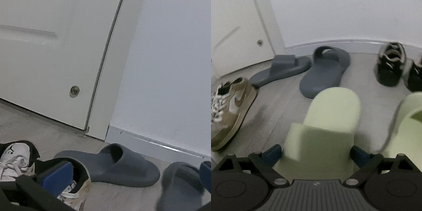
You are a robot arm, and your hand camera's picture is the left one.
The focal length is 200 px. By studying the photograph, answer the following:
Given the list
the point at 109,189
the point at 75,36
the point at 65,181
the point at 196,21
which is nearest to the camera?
the point at 65,181

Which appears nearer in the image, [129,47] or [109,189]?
[109,189]

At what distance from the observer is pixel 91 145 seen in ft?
1.992

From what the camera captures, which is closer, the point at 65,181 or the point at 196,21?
the point at 65,181

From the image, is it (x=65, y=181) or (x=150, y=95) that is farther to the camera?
(x=150, y=95)

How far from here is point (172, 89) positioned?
1.898ft

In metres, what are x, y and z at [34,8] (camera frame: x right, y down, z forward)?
(-0.266, -0.342, 0.631)

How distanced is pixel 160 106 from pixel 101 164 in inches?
10.26

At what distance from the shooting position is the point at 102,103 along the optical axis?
631mm

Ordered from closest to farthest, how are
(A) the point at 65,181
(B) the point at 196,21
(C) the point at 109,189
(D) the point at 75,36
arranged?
(A) the point at 65,181 < (C) the point at 109,189 < (B) the point at 196,21 < (D) the point at 75,36

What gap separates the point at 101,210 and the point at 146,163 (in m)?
0.171

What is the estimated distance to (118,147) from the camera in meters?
0.468

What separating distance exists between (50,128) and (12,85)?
232 millimetres

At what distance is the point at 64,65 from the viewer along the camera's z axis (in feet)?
2.090

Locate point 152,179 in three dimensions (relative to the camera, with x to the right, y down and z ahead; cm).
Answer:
(11.0, 17.9, 45.4)

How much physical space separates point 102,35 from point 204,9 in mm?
325

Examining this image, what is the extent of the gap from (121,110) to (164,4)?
35.7 centimetres

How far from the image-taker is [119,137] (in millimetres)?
636

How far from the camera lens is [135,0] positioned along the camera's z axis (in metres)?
0.550

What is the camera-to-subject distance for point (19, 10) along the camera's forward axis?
2.122 ft

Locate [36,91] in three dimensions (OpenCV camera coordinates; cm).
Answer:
(-24.3, -5.0, 67.8)

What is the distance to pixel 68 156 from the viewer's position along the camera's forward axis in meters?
0.455

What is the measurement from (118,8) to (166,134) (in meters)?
0.420
